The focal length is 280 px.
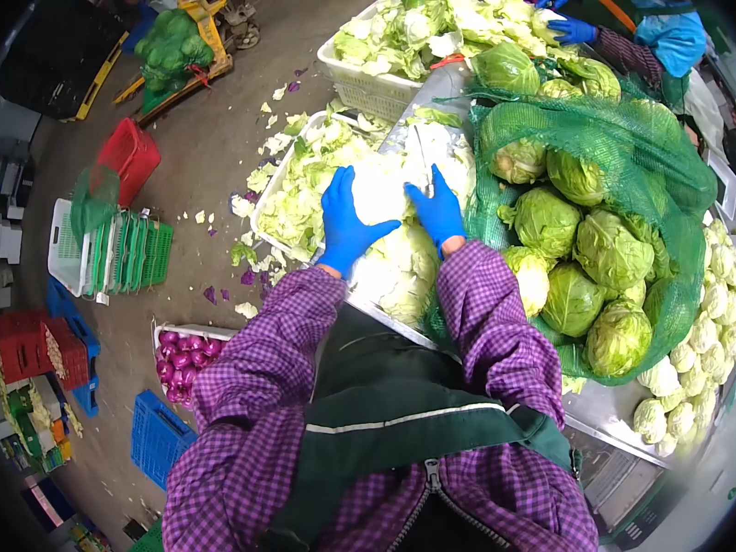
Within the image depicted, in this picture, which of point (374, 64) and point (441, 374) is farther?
point (374, 64)

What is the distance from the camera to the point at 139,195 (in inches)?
56.15

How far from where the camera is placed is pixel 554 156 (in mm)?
358

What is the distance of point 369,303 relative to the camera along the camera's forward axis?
55.5cm

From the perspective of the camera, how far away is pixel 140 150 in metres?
1.124

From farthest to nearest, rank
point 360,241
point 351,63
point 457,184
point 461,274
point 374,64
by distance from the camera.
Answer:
point 351,63 > point 374,64 > point 457,184 > point 360,241 > point 461,274

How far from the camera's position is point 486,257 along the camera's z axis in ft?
1.207

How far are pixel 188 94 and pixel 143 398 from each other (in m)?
2.139

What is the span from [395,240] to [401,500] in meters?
0.454

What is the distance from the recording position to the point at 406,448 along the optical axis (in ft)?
0.606

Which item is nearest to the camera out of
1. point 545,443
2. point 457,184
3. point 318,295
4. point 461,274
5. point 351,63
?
point 545,443

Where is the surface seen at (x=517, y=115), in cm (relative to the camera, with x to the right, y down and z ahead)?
(26.6, -28.5, 39.1)

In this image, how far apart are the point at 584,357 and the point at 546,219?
10.95 inches

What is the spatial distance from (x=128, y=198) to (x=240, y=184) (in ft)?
3.257

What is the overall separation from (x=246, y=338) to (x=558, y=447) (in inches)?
15.12

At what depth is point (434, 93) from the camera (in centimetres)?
54.4

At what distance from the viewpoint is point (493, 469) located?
0.164m

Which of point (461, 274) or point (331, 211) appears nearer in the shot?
point (461, 274)

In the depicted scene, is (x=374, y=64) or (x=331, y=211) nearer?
(x=331, y=211)

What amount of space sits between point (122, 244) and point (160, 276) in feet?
1.406

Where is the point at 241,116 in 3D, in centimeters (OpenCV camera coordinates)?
(-75.4, -94.9, 136.4)

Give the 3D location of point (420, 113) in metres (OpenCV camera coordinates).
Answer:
(0.117, -0.364, 0.550)

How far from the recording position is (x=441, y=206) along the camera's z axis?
424mm
